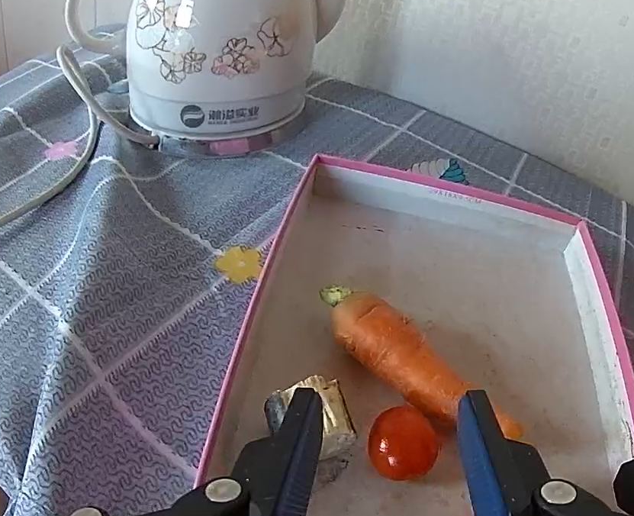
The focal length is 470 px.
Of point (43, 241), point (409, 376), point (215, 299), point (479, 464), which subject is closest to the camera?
point (479, 464)

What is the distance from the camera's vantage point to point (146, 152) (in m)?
0.33

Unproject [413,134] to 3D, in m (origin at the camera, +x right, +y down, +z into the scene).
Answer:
(0.081, -0.106, 0.387)

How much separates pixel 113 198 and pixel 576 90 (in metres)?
0.38

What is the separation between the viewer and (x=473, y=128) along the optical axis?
0.42 metres

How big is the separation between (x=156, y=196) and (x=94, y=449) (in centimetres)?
17.4

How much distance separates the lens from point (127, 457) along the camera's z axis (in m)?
0.17

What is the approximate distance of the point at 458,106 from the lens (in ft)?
1.38

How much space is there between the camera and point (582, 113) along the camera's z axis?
35.7cm

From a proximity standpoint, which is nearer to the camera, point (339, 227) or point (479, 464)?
point (479, 464)

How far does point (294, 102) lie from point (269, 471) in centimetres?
31.1

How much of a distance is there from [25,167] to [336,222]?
9.55 inches

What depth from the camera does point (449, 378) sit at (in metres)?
0.19

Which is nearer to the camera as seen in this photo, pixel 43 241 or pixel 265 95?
pixel 43 241

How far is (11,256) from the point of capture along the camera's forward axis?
244mm

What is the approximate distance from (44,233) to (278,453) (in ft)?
0.81

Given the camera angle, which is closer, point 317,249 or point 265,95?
point 317,249

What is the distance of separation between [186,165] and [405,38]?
0.24 meters

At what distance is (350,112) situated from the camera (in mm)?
402

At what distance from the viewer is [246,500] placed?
0.07m

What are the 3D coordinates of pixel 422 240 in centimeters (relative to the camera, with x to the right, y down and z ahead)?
(6.5, -1.1, 28.8)

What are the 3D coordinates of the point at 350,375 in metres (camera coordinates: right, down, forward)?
(0.015, 0.055, 0.213)

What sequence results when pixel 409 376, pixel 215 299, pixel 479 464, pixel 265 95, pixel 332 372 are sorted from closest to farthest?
1. pixel 479 464
2. pixel 409 376
3. pixel 332 372
4. pixel 215 299
5. pixel 265 95
